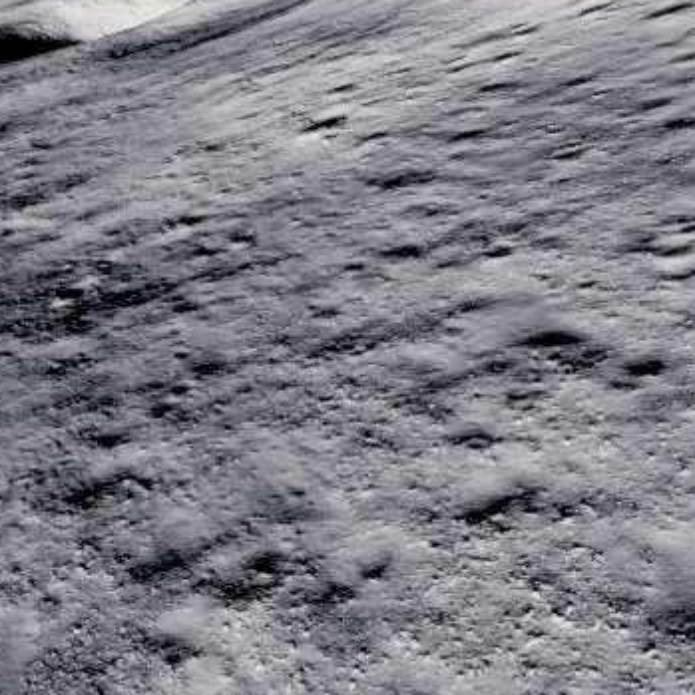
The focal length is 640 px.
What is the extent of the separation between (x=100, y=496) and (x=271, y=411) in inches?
107

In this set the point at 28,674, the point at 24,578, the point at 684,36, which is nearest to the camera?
the point at 28,674

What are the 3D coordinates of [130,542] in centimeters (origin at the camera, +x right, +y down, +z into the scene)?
(-284, 250, 850)

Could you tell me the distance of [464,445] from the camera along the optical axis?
804 centimetres

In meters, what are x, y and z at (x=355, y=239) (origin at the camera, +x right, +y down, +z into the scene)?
(0.15, -2.27, 12.99)

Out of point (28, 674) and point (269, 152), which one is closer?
point (28, 674)

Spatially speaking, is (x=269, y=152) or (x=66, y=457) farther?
(x=269, y=152)

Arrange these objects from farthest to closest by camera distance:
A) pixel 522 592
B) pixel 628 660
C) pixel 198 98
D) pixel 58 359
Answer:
1. pixel 198 98
2. pixel 58 359
3. pixel 522 592
4. pixel 628 660

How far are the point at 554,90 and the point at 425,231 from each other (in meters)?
6.01

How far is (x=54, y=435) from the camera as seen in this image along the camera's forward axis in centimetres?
1091

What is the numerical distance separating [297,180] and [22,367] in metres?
8.02

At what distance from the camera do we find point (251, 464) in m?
8.94

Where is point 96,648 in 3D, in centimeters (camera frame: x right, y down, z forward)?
(-283, 333, 742)

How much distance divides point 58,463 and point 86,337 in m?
3.82

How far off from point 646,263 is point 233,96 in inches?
841

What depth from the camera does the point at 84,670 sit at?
23.8 ft

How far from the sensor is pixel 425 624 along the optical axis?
650 centimetres

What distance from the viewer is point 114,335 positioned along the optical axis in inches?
515

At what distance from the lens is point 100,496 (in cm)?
936

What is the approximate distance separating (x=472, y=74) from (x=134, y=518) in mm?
15155

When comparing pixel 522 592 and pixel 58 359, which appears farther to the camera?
pixel 58 359

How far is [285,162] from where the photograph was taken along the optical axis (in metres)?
18.0

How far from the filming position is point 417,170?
570 inches
